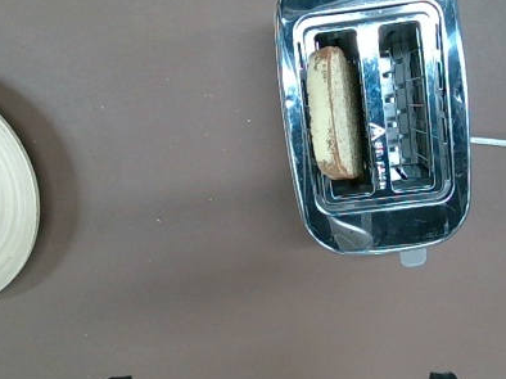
**Which half of the picture would contain the toaster, right or left, after a flip that keeps the top and bottom edges where they are?**
left

**To centre the toast in view, should the wrist camera pan left or right?**
right

